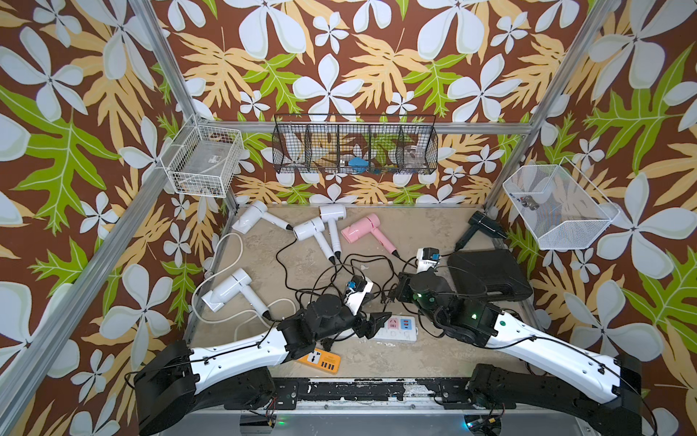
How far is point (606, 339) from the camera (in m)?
0.68
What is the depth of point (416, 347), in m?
0.84
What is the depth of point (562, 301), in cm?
82.9
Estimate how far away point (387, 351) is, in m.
0.84
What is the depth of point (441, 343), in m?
0.85
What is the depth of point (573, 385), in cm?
44.9
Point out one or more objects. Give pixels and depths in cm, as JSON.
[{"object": "black wire basket", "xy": [380, 144], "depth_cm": 99.5}, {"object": "metal clip in basket", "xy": [528, 201], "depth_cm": 87.4}, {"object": "white mesh basket", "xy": [561, 208], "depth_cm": 83.2}, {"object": "black plastic tool case", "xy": [487, 276], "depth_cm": 93.1}, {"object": "black hair dryer", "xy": [479, 220], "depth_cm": 111.0}, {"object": "pink hair dryer", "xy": [368, 225], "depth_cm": 109.4}]
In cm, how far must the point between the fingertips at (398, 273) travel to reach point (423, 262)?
11.0
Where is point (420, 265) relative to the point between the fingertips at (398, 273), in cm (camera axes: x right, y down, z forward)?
3.5, -3.5, -9.9
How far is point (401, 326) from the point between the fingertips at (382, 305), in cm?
18.3
